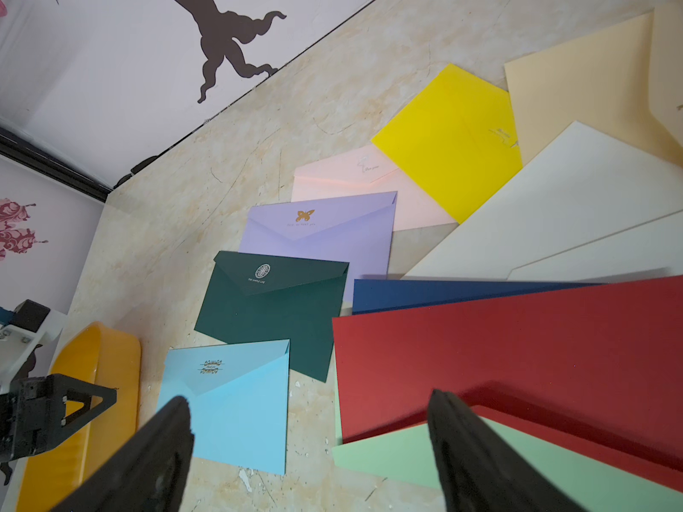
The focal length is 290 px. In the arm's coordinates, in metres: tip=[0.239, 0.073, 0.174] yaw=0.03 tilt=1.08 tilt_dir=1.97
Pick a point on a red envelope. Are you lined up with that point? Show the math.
Red envelope: at (604, 363)
Spot straight below the gripper: (434, 413)
Error right in the picture: about 0.103 m
Error up in the picture: about 0.024 m
Picture right, in the arm's axes = (cos(yaw), sin(yaw)) = (cos(0.03), sin(0.03)) = (1.000, 0.030)
Picture up, in the arm's axes = (-sin(yaw), cos(yaw)) = (-0.030, 1.000)
Move = error right * picture right + error up * picture up = 0.103 * (1.000, 0.030) + 0.024 * (-0.030, 1.000) = (0.102, 0.027) m
Goal = tip + move = (0.239, 0.073) + (0.102, 0.027) = (0.341, 0.100) m
Distance to move = sqrt(0.102^2 + 0.027^2) = 0.106 m
Lined up (within 0.02 m)? 0.106 >= 0.02, so no
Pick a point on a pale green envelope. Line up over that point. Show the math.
Pale green envelope: at (396, 455)
Spot straight below the gripper: (434, 413)
Error right in the picture: about -0.029 m
Error up in the picture: about -0.026 m
Picture right, in the arm's axes = (cos(yaw), sin(yaw)) = (cos(0.03), sin(0.03)) = (1.000, 0.030)
Picture up, in the arm's axes = (-sin(yaw), cos(yaw)) = (-0.030, 1.000)
Move = error right * picture right + error up * picture up = -0.029 * (1.000, 0.030) + (-0.026) * (-0.030, 1.000) = (-0.028, -0.027) m
Goal = tip + move = (0.239, 0.073) + (-0.028, -0.027) = (0.211, 0.046) m
Distance to move = sqrt((-0.028)^2 + (-0.027)^2) = 0.039 m
Lined up before moving (within 0.02 m)? 0.039 >= 0.02, so no
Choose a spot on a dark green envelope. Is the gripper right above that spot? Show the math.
Dark green envelope: at (271, 297)
Spot straight below the gripper: (434, 413)
Error right in the picture: about -0.167 m
Error up in the picture: about 0.114 m
Picture right, in the arm's axes = (cos(yaw), sin(yaw)) = (cos(0.03), sin(0.03)) = (1.000, 0.030)
Picture up, in the arm's axes = (-sin(yaw), cos(yaw)) = (-0.030, 1.000)
Move = error right * picture right + error up * picture up = -0.167 * (1.000, 0.030) + 0.114 * (-0.030, 1.000) = (-0.170, 0.109) m
Goal = tip + move = (0.239, 0.073) + (-0.170, 0.109) = (0.069, 0.182) m
Distance to move = sqrt((-0.170)^2 + 0.109^2) = 0.202 m
Lined up (within 0.02 m)? 0.202 >= 0.02, so no
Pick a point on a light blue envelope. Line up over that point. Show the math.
Light blue envelope: at (231, 381)
Spot straight below the gripper: (434, 413)
Error right in the picture: about -0.220 m
Error up in the picture: about 0.030 m
Picture right, in the arm's axes = (cos(yaw), sin(yaw)) = (cos(0.03), sin(0.03)) = (1.000, 0.030)
Picture up, in the arm's axes = (-sin(yaw), cos(yaw)) = (-0.030, 1.000)
Move = error right * picture right + error up * picture up = -0.220 * (1.000, 0.030) + 0.030 * (-0.030, 1.000) = (-0.221, 0.023) m
Goal = tip + move = (0.239, 0.073) + (-0.221, 0.023) = (0.018, 0.096) m
Distance to move = sqrt((-0.221)^2 + 0.023^2) = 0.222 m
Lined up before moving (within 0.02 m)? 0.222 >= 0.02, so no
